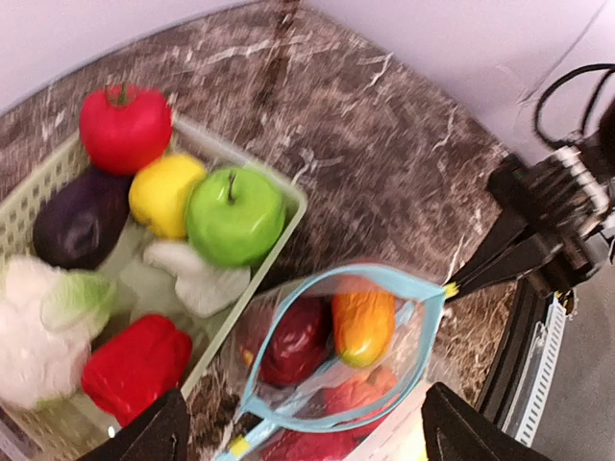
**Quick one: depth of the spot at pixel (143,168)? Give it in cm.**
25.2 centimetres.

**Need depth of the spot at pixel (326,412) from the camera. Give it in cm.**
22.1 centimetres.

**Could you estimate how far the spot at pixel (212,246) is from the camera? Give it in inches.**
8.7 inches.

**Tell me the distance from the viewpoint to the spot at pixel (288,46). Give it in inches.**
20.4 inches.

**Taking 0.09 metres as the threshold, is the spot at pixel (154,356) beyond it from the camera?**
Yes.

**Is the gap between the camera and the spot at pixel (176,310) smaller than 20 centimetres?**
No.

